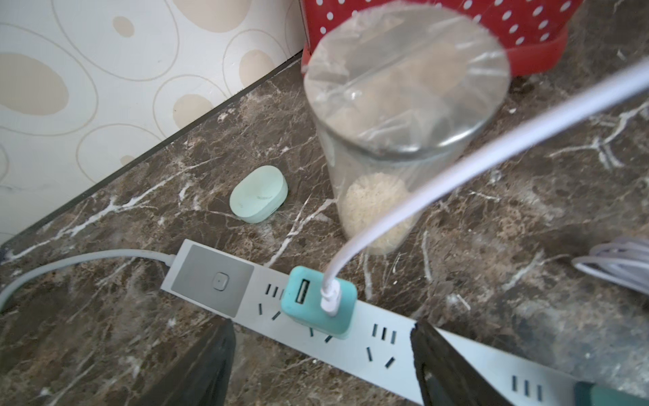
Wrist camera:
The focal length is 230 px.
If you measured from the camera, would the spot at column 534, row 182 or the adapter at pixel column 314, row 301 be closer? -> the adapter at pixel column 314, row 301
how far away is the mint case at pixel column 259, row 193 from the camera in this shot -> about 22.0 cm
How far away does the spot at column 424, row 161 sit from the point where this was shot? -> about 6.8 cm
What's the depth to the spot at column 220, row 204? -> about 25.3 cm
